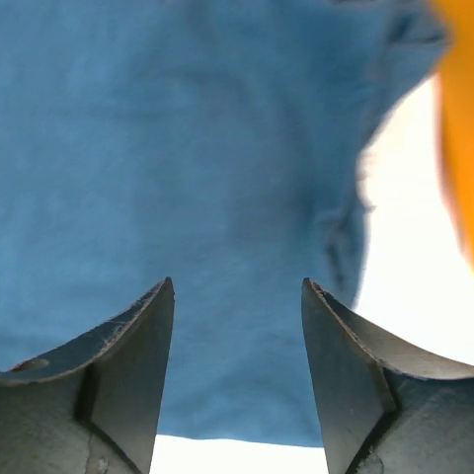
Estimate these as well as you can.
<question>how far do the fingers have to go forward to get to the blue fabric @ (x=121, y=145)
I need it in m.</question>
<answer>0.096 m.</answer>
<question>Need the left-right offset of the blue fabric @ (x=121, y=145) wrt the fingertips. I need it in m.</question>
<answer>0.064 m left.</answer>
